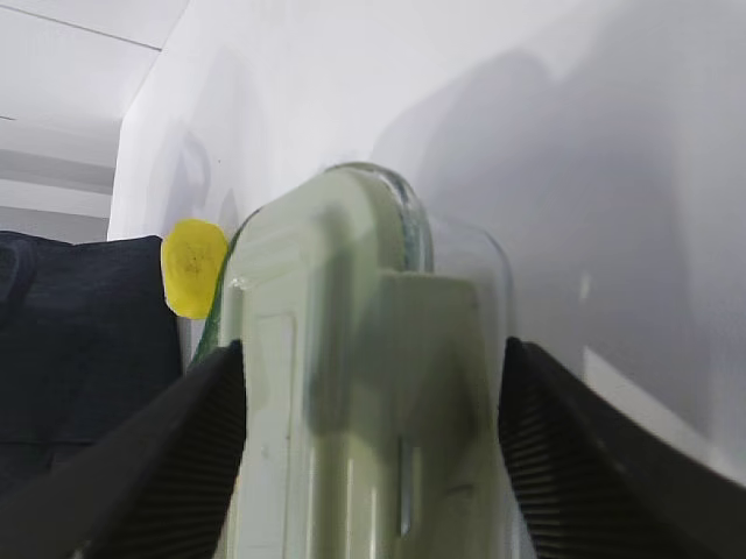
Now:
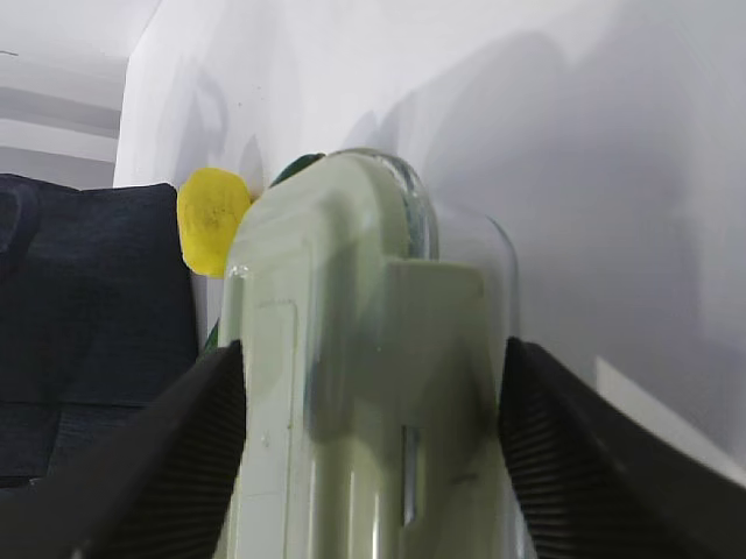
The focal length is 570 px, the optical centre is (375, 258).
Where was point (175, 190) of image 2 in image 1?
[161, 240]
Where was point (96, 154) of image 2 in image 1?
[90, 210]
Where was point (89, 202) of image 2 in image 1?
[82, 254]
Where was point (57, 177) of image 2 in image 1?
[53, 234]
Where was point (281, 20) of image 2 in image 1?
[253, 88]
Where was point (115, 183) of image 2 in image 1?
[109, 238]
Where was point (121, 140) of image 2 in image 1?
[115, 197]
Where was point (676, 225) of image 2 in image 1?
[534, 251]
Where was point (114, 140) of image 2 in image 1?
[108, 196]
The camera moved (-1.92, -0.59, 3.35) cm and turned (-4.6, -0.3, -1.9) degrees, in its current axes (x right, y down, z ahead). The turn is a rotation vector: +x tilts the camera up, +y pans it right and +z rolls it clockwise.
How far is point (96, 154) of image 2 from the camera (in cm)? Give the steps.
In image 1: (90, 210)
Lens distortion: small
Corrected for the turn = (90, 210) rotated by (4.6, 0.3, 1.9) degrees = (93, 154)
Disparity in x = 93 - 96 = -3 px, too small to triangulate
Depth by eye ≈ 134.9 cm
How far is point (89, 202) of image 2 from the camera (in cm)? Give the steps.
In image 1: (82, 254)
Lens distortion: small
Corrected for the turn = (82, 254) rotated by (4.6, 0.3, 1.9) degrees = (86, 198)
Disparity in y = 198 - 202 = -4 px, too small to triangulate
Depth by eye ≈ 44.7 cm
